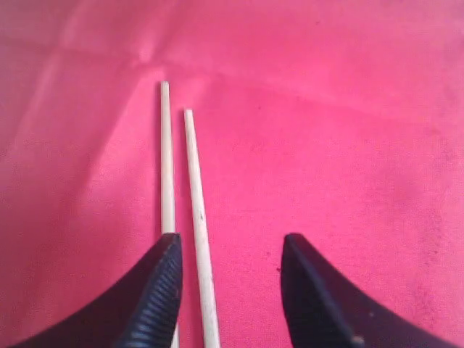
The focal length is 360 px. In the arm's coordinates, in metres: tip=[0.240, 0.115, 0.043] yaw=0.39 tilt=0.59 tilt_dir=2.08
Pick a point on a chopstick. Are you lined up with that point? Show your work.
Chopstick: at (201, 246)
Spot straight below the gripper: (240, 255)
Error right in the image ~ -0.018 m
Error up in the image ~ 0.004 m
Image right, in the arm's axes = (cos(yaw), sin(yaw)) = (cos(0.39), sin(0.39)) = (0.925, 0.380)
Image up, in the arm's axes = (-sin(yaw), cos(yaw)) = (-0.380, 0.925)
Move = error right * image right + error up * image up = -0.018 * (0.925, 0.380) + 0.004 * (-0.380, 0.925) = (-0.018, -0.003) m
Goal = tip + move = (0.240, 0.115) + (-0.018, -0.003) = (0.222, 0.112) m
Length of the move = sqrt((-0.018)**2 + (-0.003)**2) = 0.018 m
Lined up (within 0.02 m)? 0.018 < 0.02, so yes
